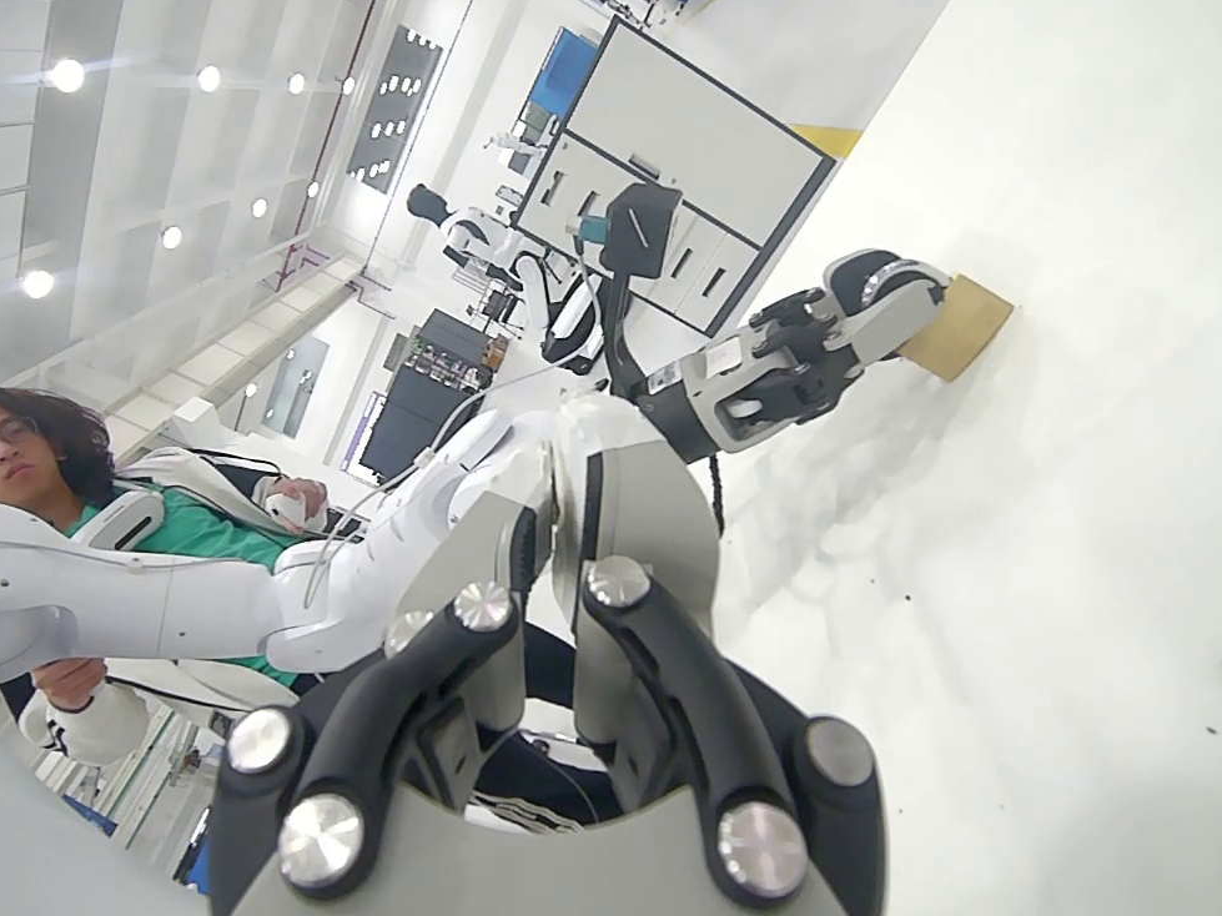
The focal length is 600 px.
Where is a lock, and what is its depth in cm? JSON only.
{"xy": [967, 330], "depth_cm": 27.8}
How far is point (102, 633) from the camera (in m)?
0.493
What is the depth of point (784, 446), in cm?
40.0
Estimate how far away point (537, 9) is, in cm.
545.4
